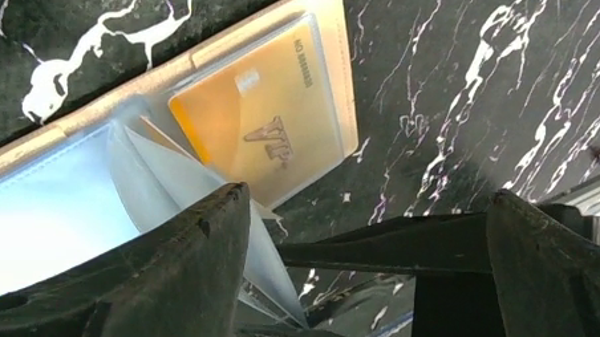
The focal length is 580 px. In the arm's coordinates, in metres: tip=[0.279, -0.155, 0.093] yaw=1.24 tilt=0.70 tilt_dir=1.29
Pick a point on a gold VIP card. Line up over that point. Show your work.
Gold VIP card: at (254, 112)
Where the gripper would land: (223, 55)
Error right in the image ≈ 0.005 m
Error up in the image ≈ -0.028 m
Image right, in the arm's axes = (cos(yaw), sin(yaw)) = (cos(1.24), sin(1.24)) = (0.325, 0.946)
Image up, in the arm's axes = (-sin(yaw), cos(yaw)) = (-0.946, 0.325)
Move = error right * image right + error up * image up = 0.005 * (0.325, 0.946) + (-0.028) * (-0.946, 0.325) = (0.028, -0.004) m
Goal = tip + move = (0.279, -0.155) + (0.028, -0.004) = (0.307, -0.159) m
Length of the move = sqrt(0.028^2 + (-0.004)^2) = 0.028 m
Lined up already (within 0.02 m)? 0.028 >= 0.02, so no
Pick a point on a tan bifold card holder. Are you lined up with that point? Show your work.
Tan bifold card holder: at (81, 187)
Where the gripper would land: (223, 55)
Error right in the image ≈ -0.056 m
Error up in the image ≈ -0.025 m
Image right, in the arm's axes = (cos(yaw), sin(yaw)) = (cos(1.24), sin(1.24)) = (0.325, 0.946)
Image up, in the arm's axes = (-sin(yaw), cos(yaw)) = (-0.946, 0.325)
Move = error right * image right + error up * image up = -0.056 * (0.325, 0.946) + (-0.025) * (-0.946, 0.325) = (0.005, -0.061) m
Goal = tip + move = (0.279, -0.155) + (0.005, -0.061) = (0.284, -0.216) m
Length of the move = sqrt(0.005^2 + (-0.061)^2) = 0.061 m
Lined up (within 0.02 m)? 0.061 >= 0.02, so no
